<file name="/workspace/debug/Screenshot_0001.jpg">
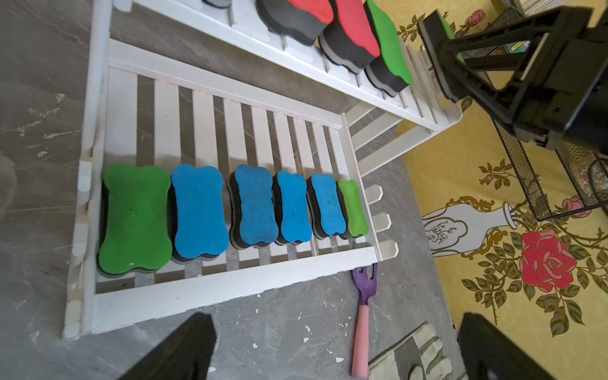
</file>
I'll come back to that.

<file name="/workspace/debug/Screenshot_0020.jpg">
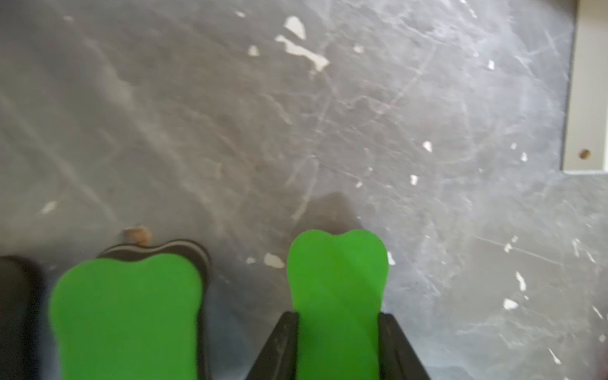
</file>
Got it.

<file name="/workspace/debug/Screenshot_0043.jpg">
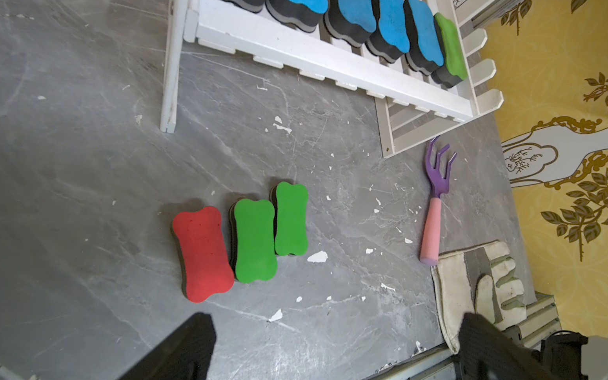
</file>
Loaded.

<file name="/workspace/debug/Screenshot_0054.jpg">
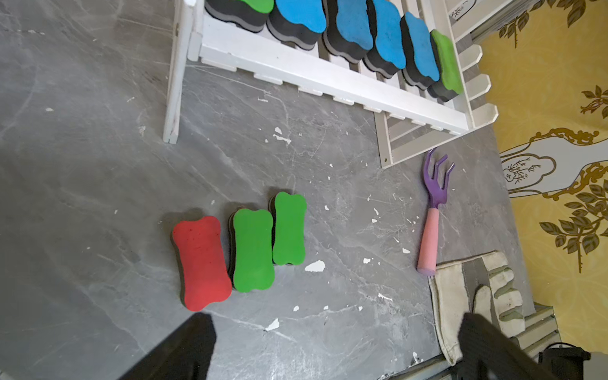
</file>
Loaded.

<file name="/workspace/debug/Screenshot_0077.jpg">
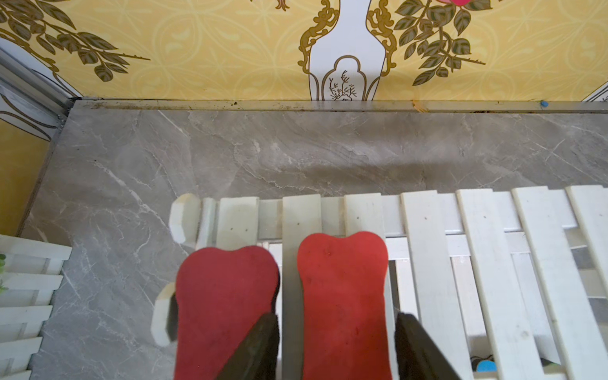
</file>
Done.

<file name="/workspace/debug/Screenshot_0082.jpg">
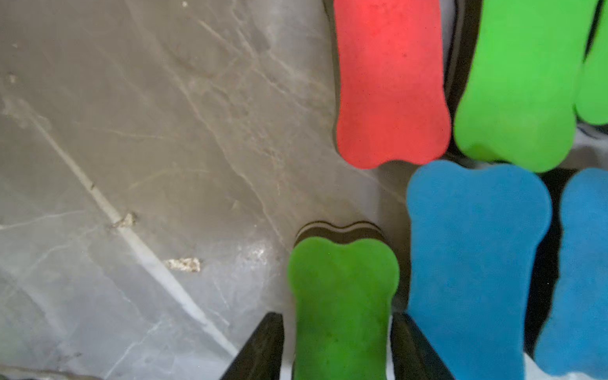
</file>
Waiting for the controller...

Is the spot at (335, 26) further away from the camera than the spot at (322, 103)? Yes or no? No.
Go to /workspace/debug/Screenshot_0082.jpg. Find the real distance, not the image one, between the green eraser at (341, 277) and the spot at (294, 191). 0.038 m.
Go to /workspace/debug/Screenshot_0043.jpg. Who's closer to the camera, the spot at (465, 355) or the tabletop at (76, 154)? The spot at (465, 355).
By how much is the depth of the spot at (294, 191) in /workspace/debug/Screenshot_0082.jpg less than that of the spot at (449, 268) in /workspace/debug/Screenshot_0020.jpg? 0.021 m.
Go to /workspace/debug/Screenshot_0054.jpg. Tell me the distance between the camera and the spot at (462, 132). 0.278 m.
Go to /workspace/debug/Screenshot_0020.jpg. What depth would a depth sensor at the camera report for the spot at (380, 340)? 0.081 m.
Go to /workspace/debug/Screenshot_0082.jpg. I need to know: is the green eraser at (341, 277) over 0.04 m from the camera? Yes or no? Yes.
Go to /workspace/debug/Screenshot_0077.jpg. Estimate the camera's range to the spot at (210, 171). 0.464 m.
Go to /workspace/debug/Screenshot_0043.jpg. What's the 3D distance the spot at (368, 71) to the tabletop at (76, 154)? 0.238 m.
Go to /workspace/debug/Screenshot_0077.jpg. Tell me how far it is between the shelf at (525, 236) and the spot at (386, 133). 0.359 m.
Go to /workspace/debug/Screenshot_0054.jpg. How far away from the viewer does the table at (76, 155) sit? 0.235 m.
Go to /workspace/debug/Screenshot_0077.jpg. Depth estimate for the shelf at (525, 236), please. 0.129 m.
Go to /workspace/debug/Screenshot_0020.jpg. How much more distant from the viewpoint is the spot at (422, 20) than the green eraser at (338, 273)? 0.031 m.
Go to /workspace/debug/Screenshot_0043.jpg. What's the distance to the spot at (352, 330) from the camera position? 0.307 m.
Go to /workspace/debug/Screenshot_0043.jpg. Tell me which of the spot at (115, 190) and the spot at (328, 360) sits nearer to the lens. The spot at (115, 190).
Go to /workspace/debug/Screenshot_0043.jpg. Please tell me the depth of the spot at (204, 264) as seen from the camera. 0.233 m.
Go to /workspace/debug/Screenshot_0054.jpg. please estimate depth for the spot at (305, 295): 0.296 m.
